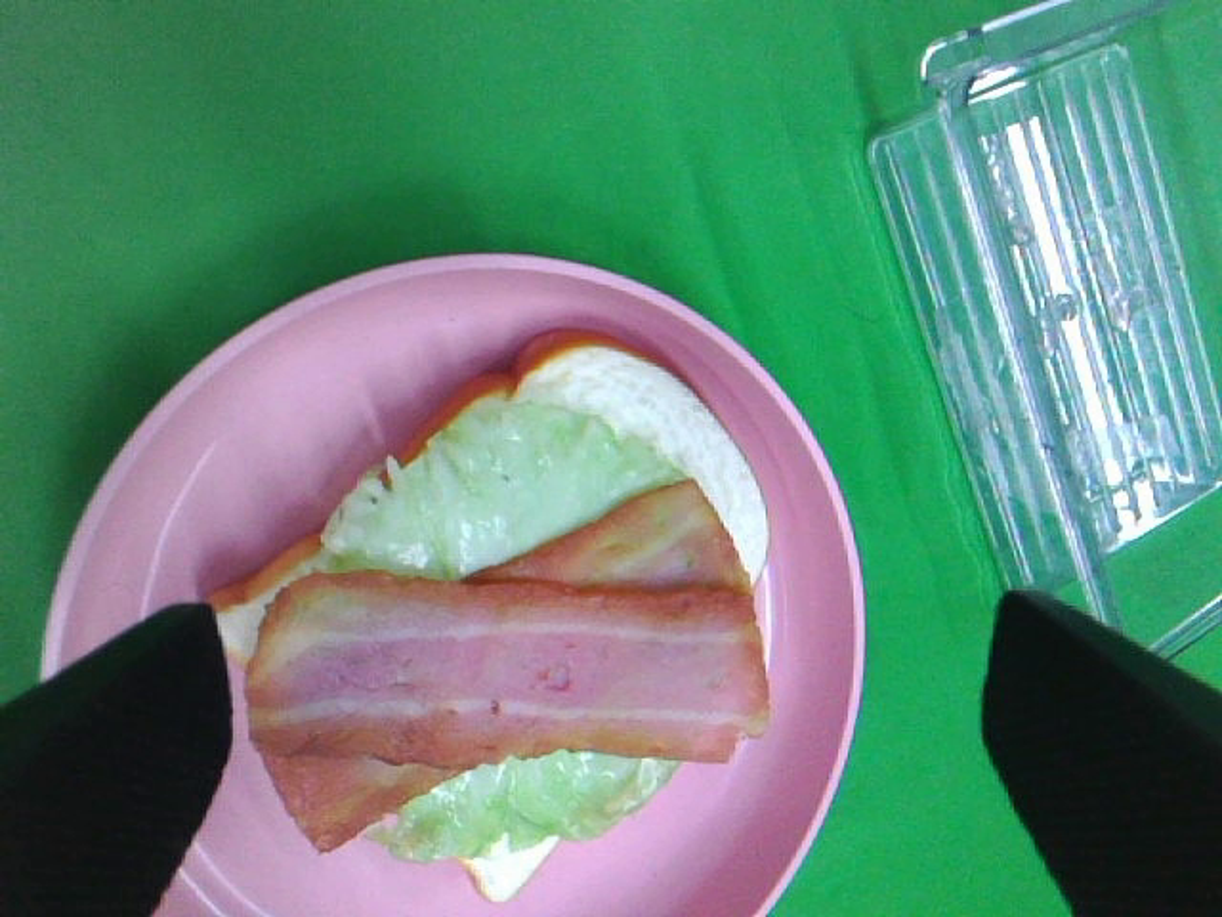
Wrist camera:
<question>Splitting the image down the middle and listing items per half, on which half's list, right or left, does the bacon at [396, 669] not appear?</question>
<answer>right</answer>
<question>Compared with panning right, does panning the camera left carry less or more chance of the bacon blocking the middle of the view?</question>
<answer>more</answer>
